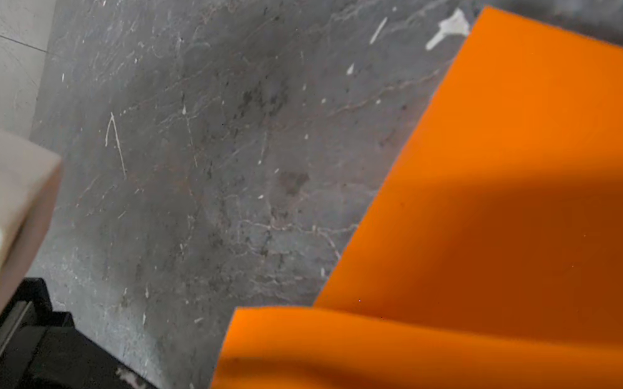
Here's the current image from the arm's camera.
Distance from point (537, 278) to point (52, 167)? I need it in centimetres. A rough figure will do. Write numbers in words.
Ten centimetres
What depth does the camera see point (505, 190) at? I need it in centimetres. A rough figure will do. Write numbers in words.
Ten centimetres
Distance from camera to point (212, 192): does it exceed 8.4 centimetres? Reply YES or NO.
YES
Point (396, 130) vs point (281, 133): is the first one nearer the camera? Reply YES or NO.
YES
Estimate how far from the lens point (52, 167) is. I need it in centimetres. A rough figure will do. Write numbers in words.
Eight centimetres
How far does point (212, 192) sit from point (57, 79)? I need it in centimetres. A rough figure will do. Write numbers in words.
Thirty-nine centimetres
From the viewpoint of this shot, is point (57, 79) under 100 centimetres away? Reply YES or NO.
YES
